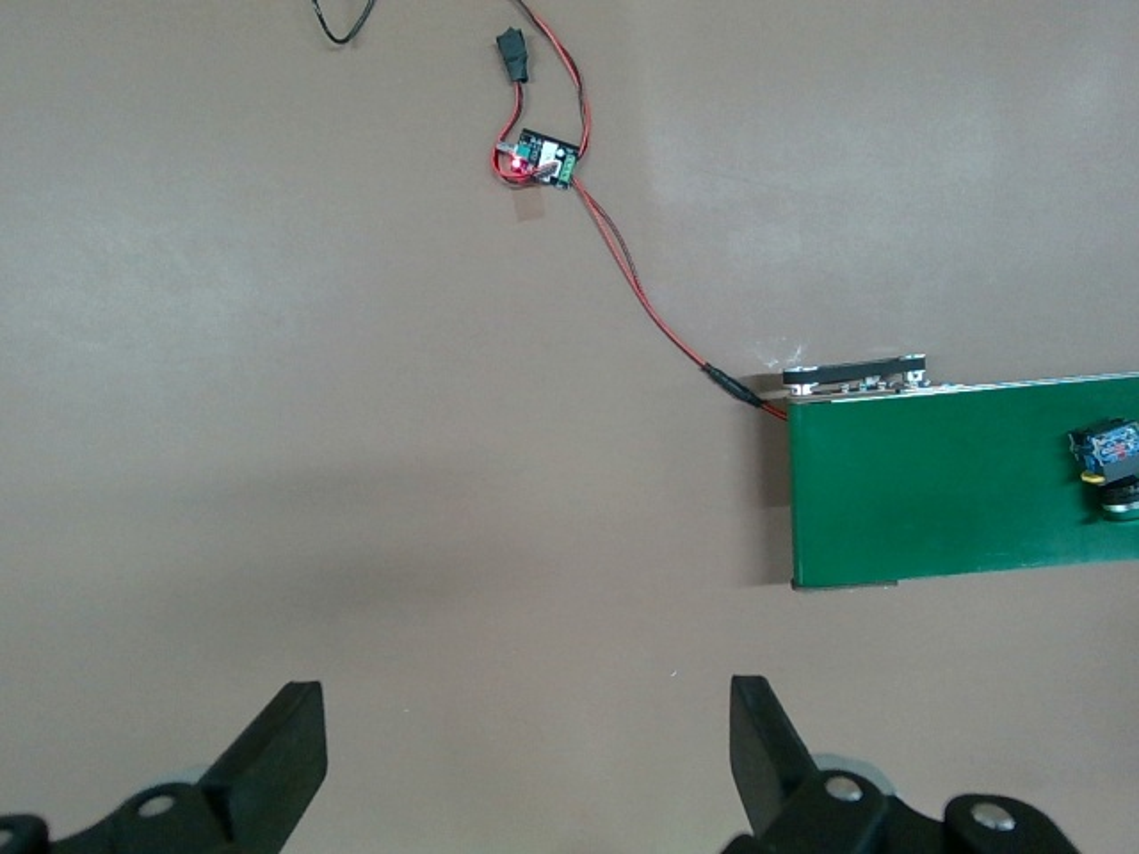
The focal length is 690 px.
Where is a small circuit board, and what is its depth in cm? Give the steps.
Pixel: (540, 155)
Endpoints: (512, 149), (573, 169)
Apparent size = sqrt((573 - 512)^2 + (169 - 149)^2) = 64 px
Physical size: about 5.2 cm
Distance = focal length * physical size / apparent size = 690 * 5.2 / 64 = 56.1 cm
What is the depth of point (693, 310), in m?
0.583
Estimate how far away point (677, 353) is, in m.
0.589
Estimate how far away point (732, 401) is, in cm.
59.5
